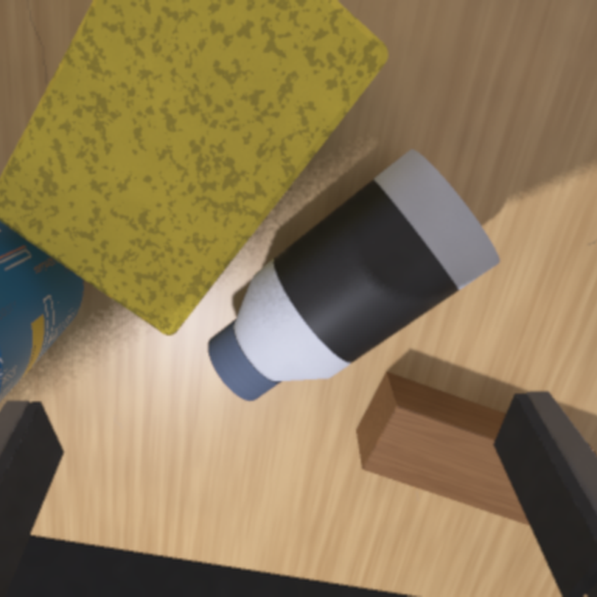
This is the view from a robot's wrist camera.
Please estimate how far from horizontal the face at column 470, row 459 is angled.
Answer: 0 deg
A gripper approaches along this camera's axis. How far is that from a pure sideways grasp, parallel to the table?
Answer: 69 deg
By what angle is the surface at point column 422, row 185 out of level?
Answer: 45 deg
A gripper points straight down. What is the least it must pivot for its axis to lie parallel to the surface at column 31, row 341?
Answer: 4 deg
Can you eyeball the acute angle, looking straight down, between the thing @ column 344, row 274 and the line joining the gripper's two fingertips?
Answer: 39 deg
